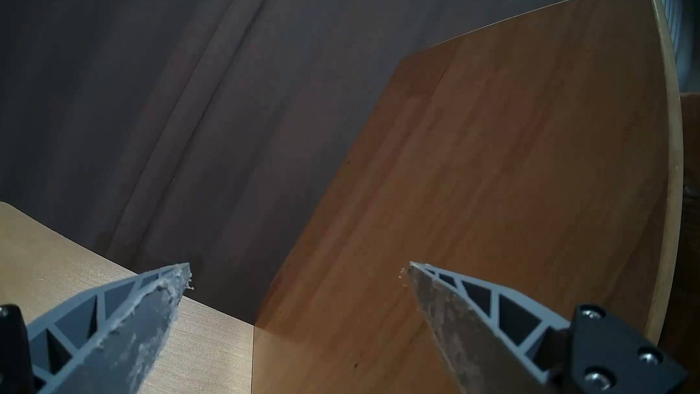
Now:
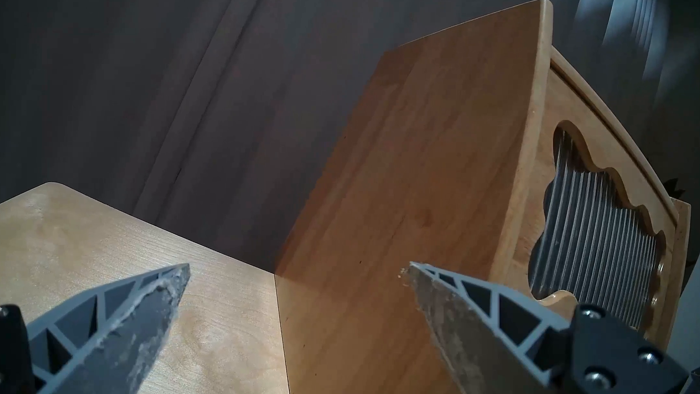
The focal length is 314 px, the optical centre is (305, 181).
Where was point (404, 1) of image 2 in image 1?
[423, 10]
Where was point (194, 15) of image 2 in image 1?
[193, 16]
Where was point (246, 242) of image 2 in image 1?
[240, 266]
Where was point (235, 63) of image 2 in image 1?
[235, 70]
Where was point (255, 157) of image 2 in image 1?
[253, 173]
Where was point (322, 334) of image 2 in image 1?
out of view
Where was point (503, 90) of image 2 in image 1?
[613, 114]
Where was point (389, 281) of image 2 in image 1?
out of view
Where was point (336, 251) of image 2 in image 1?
[325, 328]
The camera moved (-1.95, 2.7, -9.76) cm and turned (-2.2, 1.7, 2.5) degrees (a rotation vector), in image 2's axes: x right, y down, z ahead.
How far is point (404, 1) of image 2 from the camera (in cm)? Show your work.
Same point in image 1: (423, 10)
Lens distortion: too large to triangulate
Estimated depth ≈ 102.1 cm
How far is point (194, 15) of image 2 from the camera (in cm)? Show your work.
Same point in image 1: (193, 16)
Lens distortion: too large to triangulate
Estimated depth ≈ 89.8 cm
